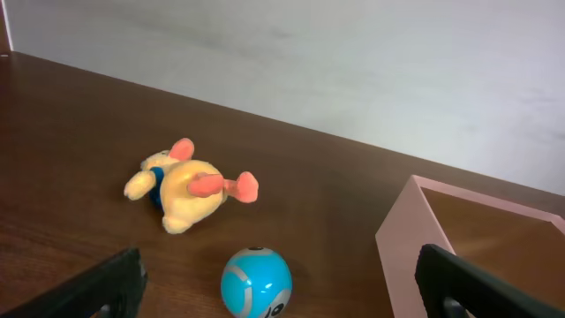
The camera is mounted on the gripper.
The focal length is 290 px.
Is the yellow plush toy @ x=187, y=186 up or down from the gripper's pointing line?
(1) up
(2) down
2

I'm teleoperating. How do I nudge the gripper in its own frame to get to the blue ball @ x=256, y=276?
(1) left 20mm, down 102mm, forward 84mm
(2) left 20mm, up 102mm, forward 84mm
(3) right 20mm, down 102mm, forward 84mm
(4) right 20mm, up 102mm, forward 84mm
1

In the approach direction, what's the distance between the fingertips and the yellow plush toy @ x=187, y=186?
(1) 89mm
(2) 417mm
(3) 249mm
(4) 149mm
4

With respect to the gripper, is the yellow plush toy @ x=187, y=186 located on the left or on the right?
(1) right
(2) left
2

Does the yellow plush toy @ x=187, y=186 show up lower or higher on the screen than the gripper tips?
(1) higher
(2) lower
1

